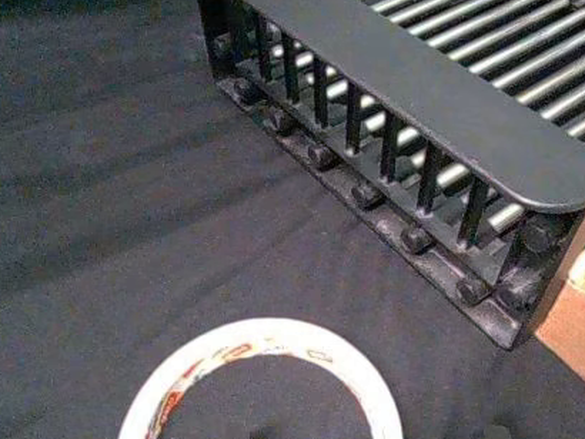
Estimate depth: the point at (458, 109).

The distance from the camera to the point at (458, 109) is 16.0 cm.

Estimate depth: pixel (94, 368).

Looking through the camera, pixel (94, 368) is about 21.1 cm away.

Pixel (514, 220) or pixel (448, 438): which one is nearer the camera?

Pixel (514, 220) and pixel (448, 438) differ in depth, and the closer of them is pixel (448, 438).

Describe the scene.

A black slatted frame with rows of shiny metal rods sits at the upper right on a dark, cloth-like surface. A white ring-shaped object with red and orange markings is partly visible at the bottom. Something brown or orange shows at the right edge.

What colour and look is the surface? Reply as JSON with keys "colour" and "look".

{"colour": "dark grey or black", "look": "cloth-like, with soft shadows"}

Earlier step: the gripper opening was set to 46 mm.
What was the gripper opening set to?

46 mm

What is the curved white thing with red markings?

A white ring or rim, partly visible

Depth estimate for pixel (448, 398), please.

From the lens, pixel (448, 398) is about 19.0 cm away.

